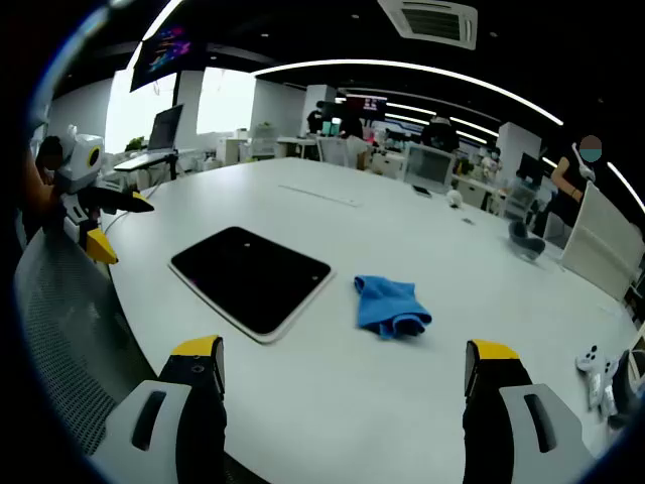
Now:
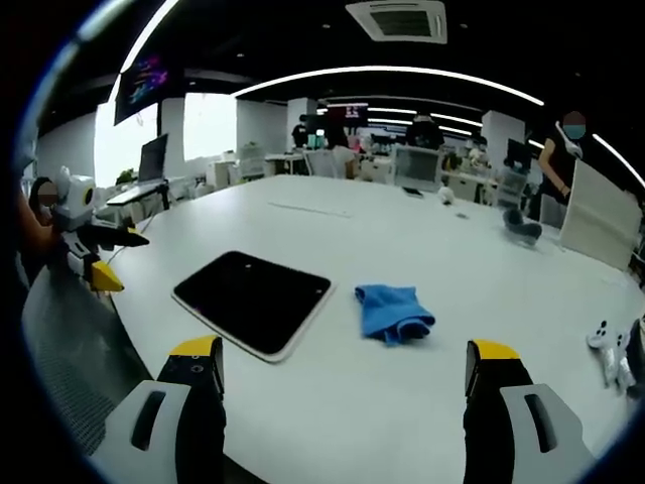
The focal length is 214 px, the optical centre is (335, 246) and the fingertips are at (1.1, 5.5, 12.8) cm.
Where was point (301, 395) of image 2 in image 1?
[290, 380]
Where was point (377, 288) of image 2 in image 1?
[376, 280]
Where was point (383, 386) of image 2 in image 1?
[373, 380]
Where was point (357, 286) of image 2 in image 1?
[356, 276]
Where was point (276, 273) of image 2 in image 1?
[275, 253]
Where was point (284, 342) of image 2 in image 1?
[278, 323]
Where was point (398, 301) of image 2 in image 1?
[396, 295]
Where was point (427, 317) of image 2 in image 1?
[424, 314]
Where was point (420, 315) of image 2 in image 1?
[417, 311]
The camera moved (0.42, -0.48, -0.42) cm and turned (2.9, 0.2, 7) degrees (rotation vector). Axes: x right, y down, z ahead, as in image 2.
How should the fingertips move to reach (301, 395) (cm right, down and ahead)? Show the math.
Match in image 1: (290, 380)
Lens distortion: too large to triangulate
Depth by eye ≈ 16.5 cm
Right of the camera ≈ -3.2 cm
Down from the camera ≈ 14.2 cm
Offset = (right, down, depth) - fingertips = (-3.2, 14.2, 16.5) - (1.1, 5.5, 12.8) = (-4.3, 8.7, 3.7) cm
Between the fingers? no
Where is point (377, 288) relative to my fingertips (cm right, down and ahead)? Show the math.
Match in image 1: (376, 280)
Lens distortion: small
Corrected for the turn = (376, 280) rotated by (-2.9, -0.2, -7) degrees = (380, 286)
Parallax in x = 380 - 377 = 3 px, too small to triangulate
Depth by eye ≈ 29.1 cm
Right of the camera ≈ 5.9 cm
Down from the camera ≈ 5.9 cm
Offset = (right, down, depth) - fingertips = (5.9, 5.9, 29.1) - (1.1, 5.5, 12.8) = (4.8, 0.4, 16.3) cm
Between the fingers? no
